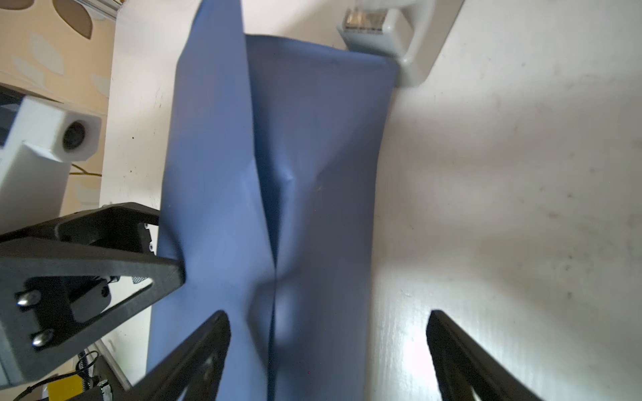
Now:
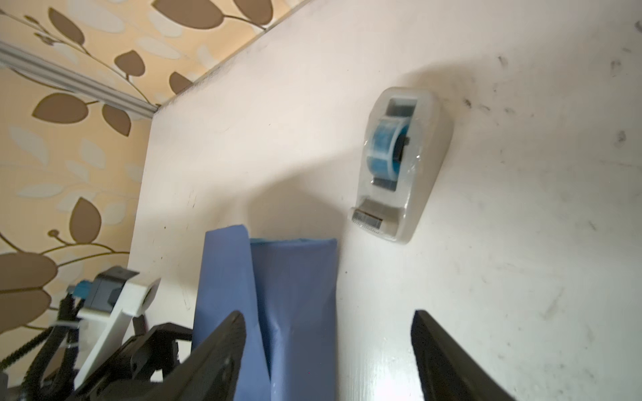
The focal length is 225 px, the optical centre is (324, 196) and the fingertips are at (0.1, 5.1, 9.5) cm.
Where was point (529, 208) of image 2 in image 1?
out of view
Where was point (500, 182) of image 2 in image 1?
out of view
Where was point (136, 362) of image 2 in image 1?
[72, 236]
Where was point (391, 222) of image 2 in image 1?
[402, 15]
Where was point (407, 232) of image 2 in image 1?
[427, 52]
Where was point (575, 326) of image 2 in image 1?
out of view
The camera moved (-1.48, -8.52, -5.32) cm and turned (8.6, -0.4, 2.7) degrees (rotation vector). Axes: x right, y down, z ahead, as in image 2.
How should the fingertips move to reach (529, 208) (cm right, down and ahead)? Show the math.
Same point in image 1: out of view, so can't triangulate
Depth by eye ≈ 15.9 cm
Right of the camera = (x - centre x) × depth / focal length = (529 - 324) × 15.9 / 225 = 14.5 cm
Down from the camera = (y - centre y) × depth / focal length = (208 - 196) × 15.9 / 225 = 0.8 cm
Offset = (right, down, depth) - fingertips = (14.5, 0.8, 15.9) - (0.1, 5.1, 9.5) = (14.4, -4.3, 6.4) cm
Is that point where the fingertips would close? no
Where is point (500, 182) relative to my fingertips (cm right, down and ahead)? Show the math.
Same point in image 1: out of view, so can't triangulate
Depth by eye ≈ 17.1 cm
Right of the camera = (x - centre x) × depth / focal length = (500 - 324) × 17.1 / 225 = 13.4 cm
Down from the camera = (y - centre y) × depth / focal length = (182 - 196) × 17.1 / 225 = -1.1 cm
Offset = (right, down, depth) - fingertips = (13.4, -1.1, 17.1) - (0.1, 5.1, 9.5) = (13.3, -6.2, 7.6) cm
Is that point where the fingertips would close? no
